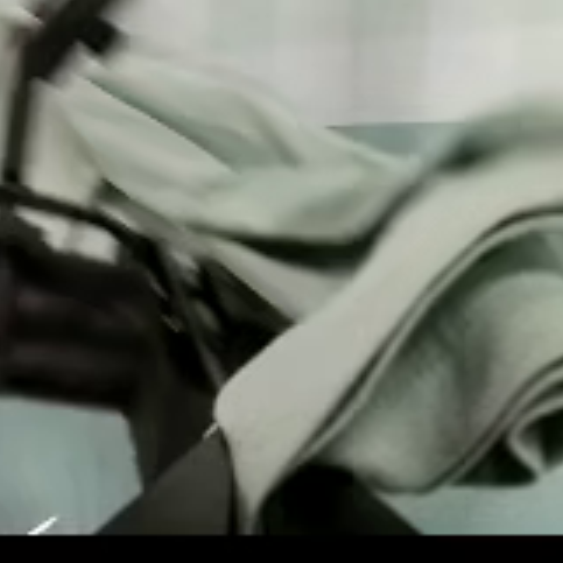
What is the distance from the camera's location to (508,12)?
0.365 metres

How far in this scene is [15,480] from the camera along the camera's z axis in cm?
49.3

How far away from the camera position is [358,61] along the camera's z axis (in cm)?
39.2

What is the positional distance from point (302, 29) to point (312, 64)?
1.9 centimetres

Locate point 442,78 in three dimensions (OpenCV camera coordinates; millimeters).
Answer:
(74, -94, 376)

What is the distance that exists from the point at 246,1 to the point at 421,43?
9.7cm

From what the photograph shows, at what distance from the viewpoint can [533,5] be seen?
362mm

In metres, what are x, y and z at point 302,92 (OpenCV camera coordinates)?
(0.010, -0.095, 0.405)

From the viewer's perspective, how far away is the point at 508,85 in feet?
1.197

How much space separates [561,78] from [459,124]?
0.046 m

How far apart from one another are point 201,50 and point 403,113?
4.68 inches

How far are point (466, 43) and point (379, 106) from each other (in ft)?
0.157

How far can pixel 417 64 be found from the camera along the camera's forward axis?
0.381 m

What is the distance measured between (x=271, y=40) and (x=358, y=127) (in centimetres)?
6.7

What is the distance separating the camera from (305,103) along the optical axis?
40.4cm

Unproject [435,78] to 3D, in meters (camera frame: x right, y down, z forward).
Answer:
(0.072, -0.095, 0.378)

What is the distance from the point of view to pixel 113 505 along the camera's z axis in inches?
18.25

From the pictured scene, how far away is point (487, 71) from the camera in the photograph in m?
0.368
